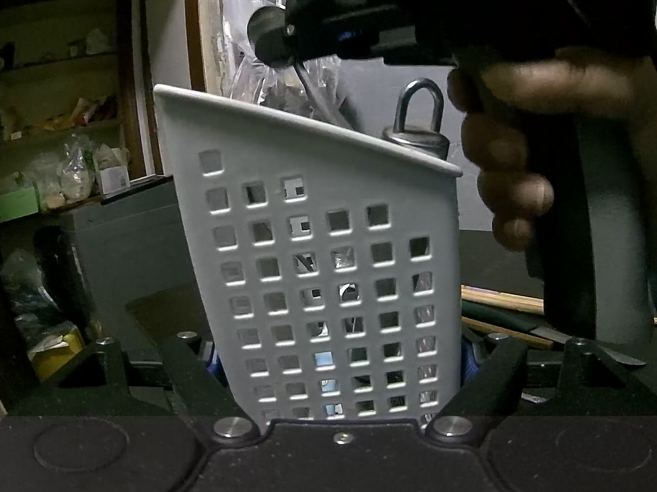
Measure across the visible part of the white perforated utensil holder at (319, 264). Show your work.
Real span ≈ 7.0 cm
Opposite edges: (191, 256), (458, 256)
Span in pixels = 458 − 191 = 267 px
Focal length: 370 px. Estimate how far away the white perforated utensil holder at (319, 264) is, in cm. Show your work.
Depth = focal length × real span ÷ span in pixels = 370 × 7.0 ÷ 267 = 9.7 cm
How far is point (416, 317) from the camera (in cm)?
9.5
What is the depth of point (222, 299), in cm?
9.5
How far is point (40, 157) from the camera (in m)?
1.353
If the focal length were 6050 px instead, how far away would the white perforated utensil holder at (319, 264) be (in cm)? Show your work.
Depth = focal length × real span ÷ span in pixels = 6050 × 7.0 ÷ 267 = 158.6 cm
